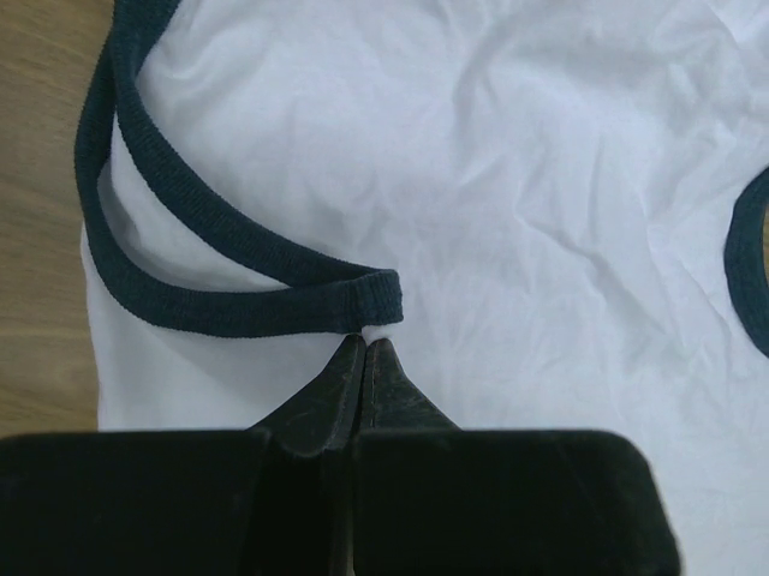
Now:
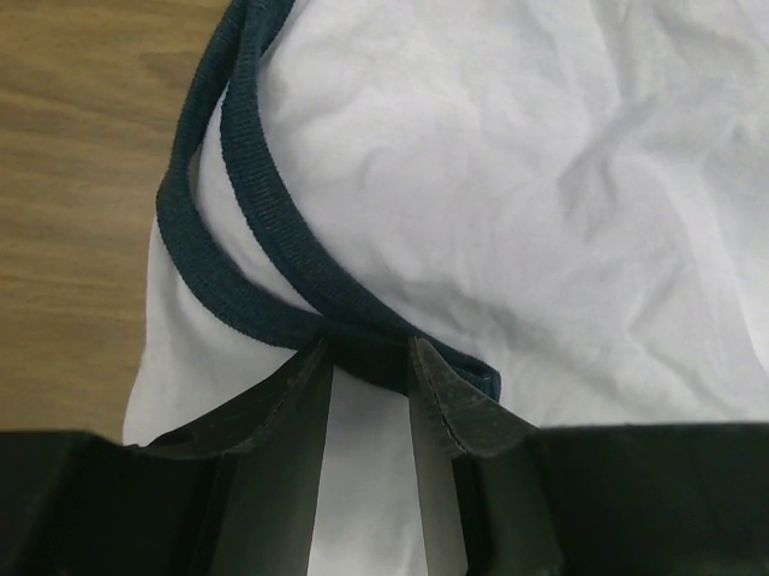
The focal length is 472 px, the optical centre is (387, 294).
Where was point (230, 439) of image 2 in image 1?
on the gripper
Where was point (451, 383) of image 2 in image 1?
on the gripper
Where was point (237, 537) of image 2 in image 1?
on the gripper
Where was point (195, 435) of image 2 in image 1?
on the gripper
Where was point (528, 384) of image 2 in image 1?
[603, 304]
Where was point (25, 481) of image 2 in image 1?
on the gripper
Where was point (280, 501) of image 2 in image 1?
on the gripper
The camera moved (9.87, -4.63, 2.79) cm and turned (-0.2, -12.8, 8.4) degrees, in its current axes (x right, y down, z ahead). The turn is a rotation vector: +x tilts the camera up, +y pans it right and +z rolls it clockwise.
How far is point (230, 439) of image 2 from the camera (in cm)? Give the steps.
Same point in image 1: it moves with the camera, so can't triangulate
Estimated depth ≈ 7.1 cm
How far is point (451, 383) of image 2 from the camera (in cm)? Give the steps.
Same point in image 1: it moves with the camera, so can't triangulate
Estimated depth ≈ 10.0 cm
